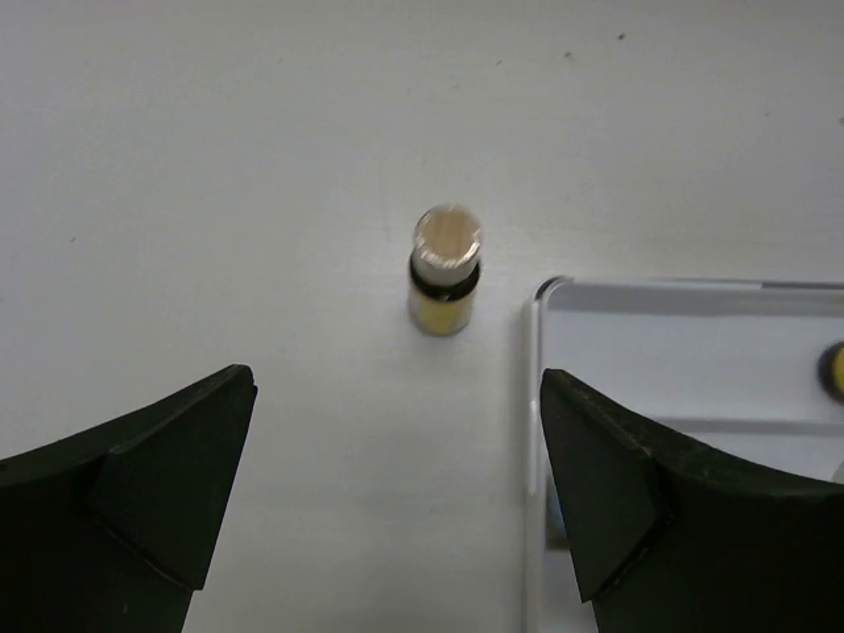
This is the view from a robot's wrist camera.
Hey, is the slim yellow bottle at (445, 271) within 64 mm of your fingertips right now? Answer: nope
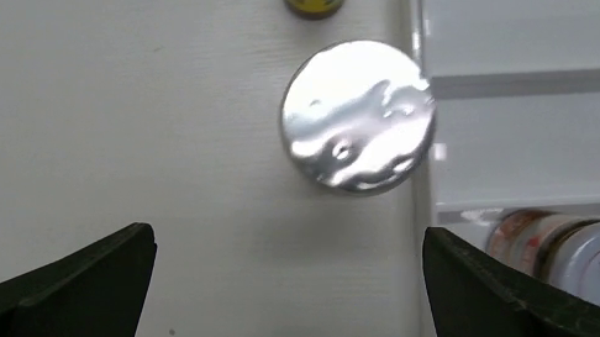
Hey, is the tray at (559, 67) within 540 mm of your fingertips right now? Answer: yep
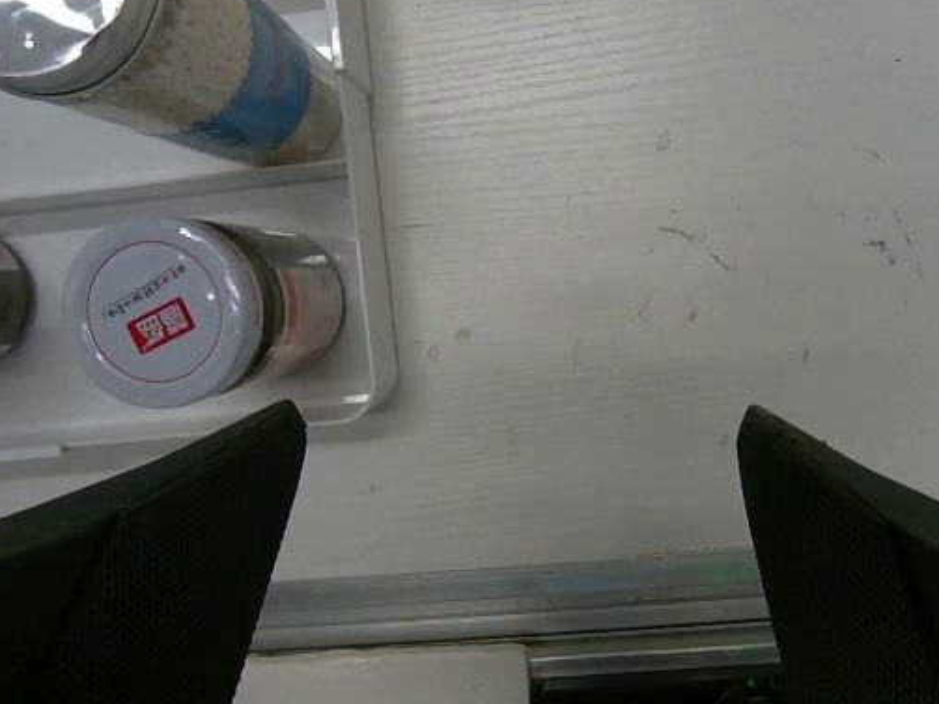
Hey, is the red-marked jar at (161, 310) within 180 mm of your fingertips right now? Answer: yep
